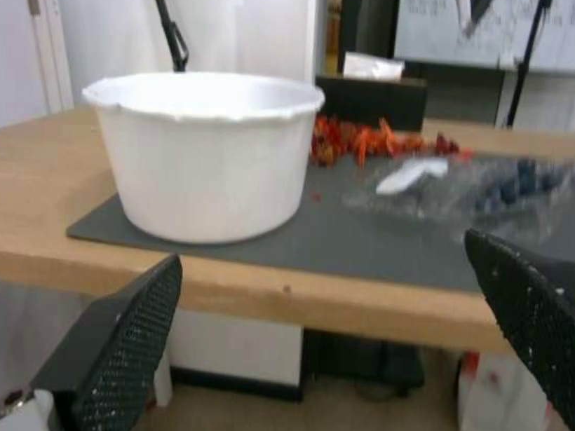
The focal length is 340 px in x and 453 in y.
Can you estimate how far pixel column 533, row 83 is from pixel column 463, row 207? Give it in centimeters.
It's about 287.6 cm.
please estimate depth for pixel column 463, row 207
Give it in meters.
Roughly 0.365 m from the viewpoint.
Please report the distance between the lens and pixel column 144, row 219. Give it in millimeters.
Somewhere near 306 mm.
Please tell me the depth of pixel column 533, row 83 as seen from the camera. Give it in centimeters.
Roughly 256.6 cm from the viewpoint.
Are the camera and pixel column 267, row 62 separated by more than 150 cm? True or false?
False
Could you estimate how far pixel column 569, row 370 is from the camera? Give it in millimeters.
That's 78 mm.
